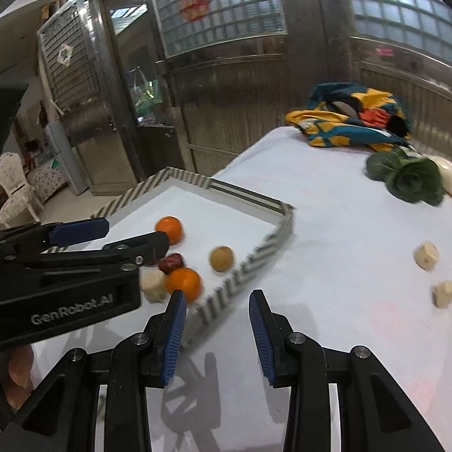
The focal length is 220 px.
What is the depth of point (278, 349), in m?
0.07
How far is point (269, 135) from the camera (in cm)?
50.3
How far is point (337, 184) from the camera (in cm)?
30.2
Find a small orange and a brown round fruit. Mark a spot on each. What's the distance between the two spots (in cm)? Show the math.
Small orange: at (185, 280), depth ≈ 19.1 cm
Brown round fruit: at (222, 255), depth ≈ 21.1 cm
Difference across the image ≈ 3.9 cm
Depth difference = 21.1 − 19.1 = 2.0 cm
Straight-line distance = √(difference across the image² + depth difference²) = √(3.9² + 2.0²) = 4.4 cm
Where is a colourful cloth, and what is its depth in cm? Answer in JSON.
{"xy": [382, 126], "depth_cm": 35.1}
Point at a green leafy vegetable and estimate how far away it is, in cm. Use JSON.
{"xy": [382, 163], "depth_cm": 28.4}
